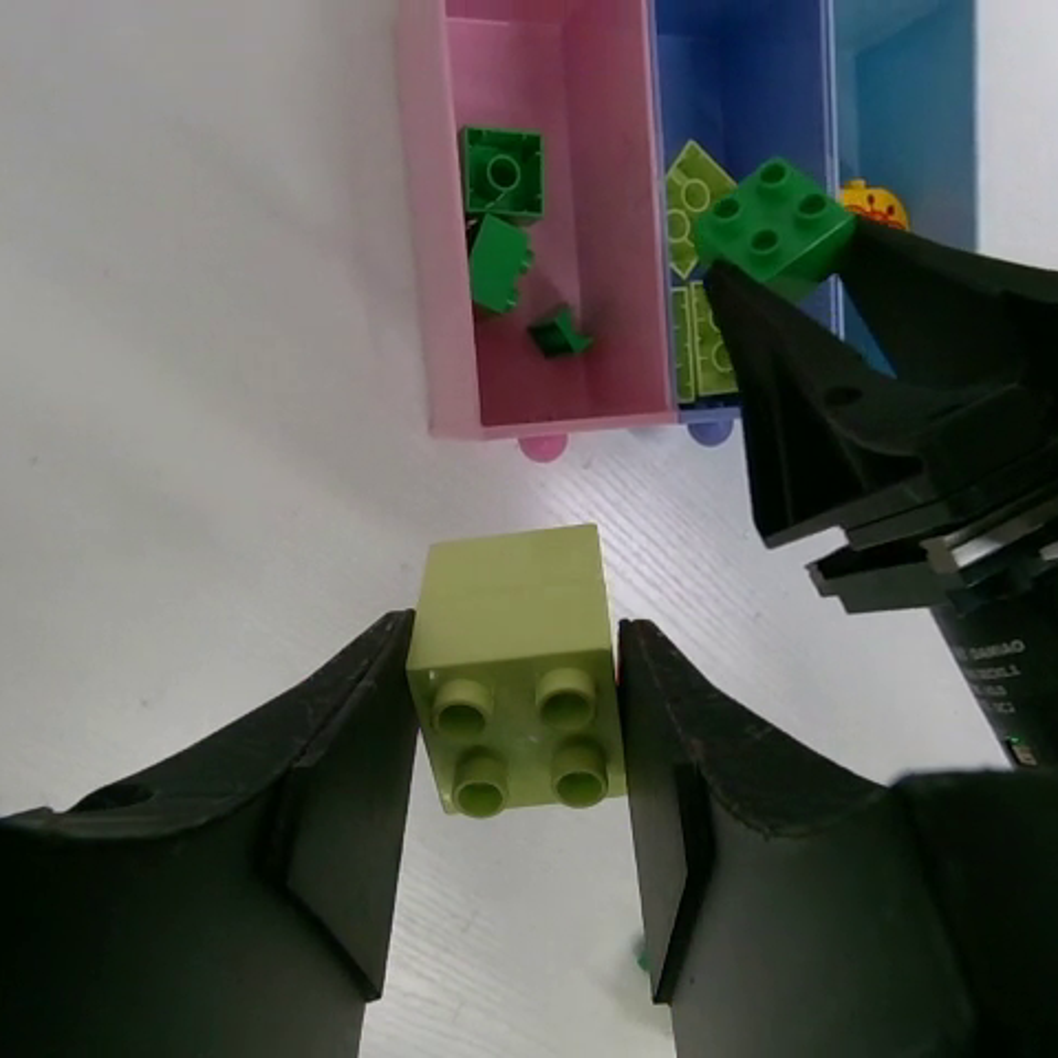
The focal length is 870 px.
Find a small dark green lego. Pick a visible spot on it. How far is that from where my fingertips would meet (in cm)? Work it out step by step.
Where the fingertips would meet: pixel (516, 635), depth ≈ 14.9 cm
Small dark green lego: pixel (776, 230), depth ≈ 22.5 cm
Ahead = object depth − fingertip depth = 22.5 − 14.9 = 7.6 cm
Right of the fingertips ≈ 6.5 cm
Down from the fingertips ≈ -9.8 cm
Straight-line distance = √(ahead² + right² + down²) = √(7.6² + 6.5² + (-9.8)²) = 14.0 cm
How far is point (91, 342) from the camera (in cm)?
30.6
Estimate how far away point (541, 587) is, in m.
0.143
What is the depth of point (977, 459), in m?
0.146
